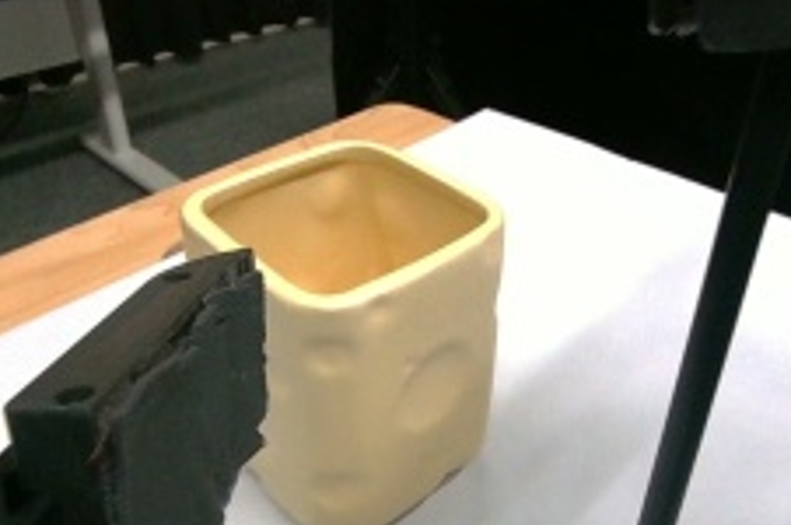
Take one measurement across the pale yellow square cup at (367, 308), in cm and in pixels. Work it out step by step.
Actual span ~ 13.0 cm
Endpoints: (317, 147), (426, 494)
Span in the image = sqrt((426 - 317)**2 + (494 - 147)**2) = 364 px
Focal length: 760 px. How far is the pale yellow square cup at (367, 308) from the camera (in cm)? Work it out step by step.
Distance from the camera = focal length * actual span / span in the image = 760 * 13.0 / 364 = 27.1 cm
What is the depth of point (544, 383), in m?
0.341
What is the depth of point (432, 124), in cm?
60.4
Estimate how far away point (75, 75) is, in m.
2.050
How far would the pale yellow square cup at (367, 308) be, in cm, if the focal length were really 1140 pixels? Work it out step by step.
Distance from the camera = focal length * actual span / span in the image = 1140 * 13.0 / 364 = 40.7 cm
